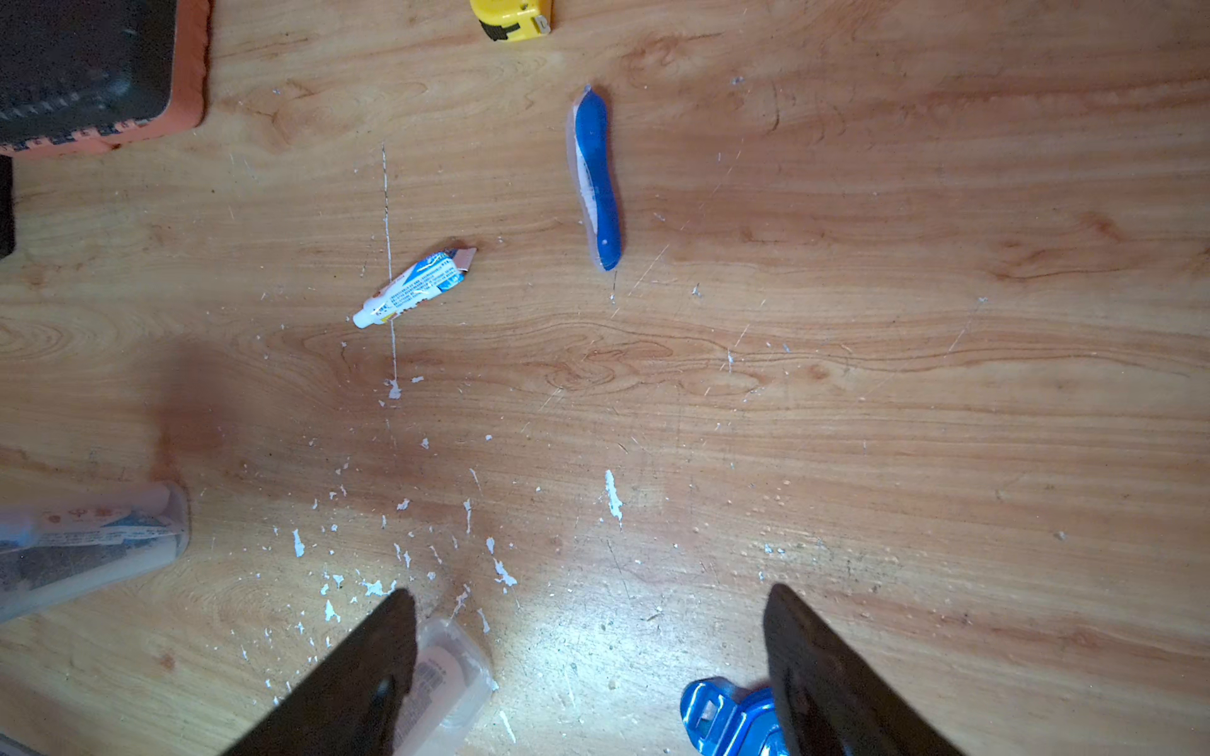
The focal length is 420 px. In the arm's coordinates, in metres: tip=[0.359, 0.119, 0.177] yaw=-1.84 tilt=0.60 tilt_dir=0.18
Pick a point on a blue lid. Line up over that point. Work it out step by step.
Blue lid: at (733, 728)
Going straight down, the gripper lands at: (672, 481)
Error right in the picture ≈ 0.033 m
Error up in the picture ≈ -0.123 m
Picture right, in the arm's axes = (cos(yaw), sin(yaw)) = (cos(-1.84), sin(-1.84)) = (-0.266, -0.964)
Picture up, in the arm's axes = (-sin(yaw), cos(yaw)) = (0.964, -0.266)
Move = error right × picture right + error up × picture up = 0.033 × (-0.266, -0.964) + (-0.123) × (0.964, -0.266) = (-0.127, 0.001) m
New position = tip + move = (0.359, 0.119) + (-0.127, 0.001) = (0.232, 0.120) m
Length of the move = √((-0.127)² + 0.001²) = 0.127 m
Lined up before moving (within 0.02 m)? 0.127 ≥ 0.02, so no
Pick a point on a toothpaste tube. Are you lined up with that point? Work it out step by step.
Toothpaste tube: at (435, 274)
Going straight down, the gripper lands at: (672, 481)
Error right in the picture ≈ -0.155 m
Error up in the picture ≈ 0.120 m
Picture right, in the arm's axes = (cos(yaw), sin(yaw)) = (cos(-1.84), sin(-1.84)) = (-0.266, -0.964)
Picture up, in the arm's axes = (-sin(yaw), cos(yaw)) = (0.964, -0.266)
Move = error right × picture right + error up × picture up = -0.155 × (-0.266, -0.964) + 0.120 × (0.964, -0.266) = (0.157, 0.117) m
New position = tip + move = (0.359, 0.119) + (0.157, 0.117) = (0.516, 0.236) m
Length of the move = √(0.157² + 0.117²) = 0.196 m
Lined up (within 0.02 m)? 0.196 ≥ 0.02, so no
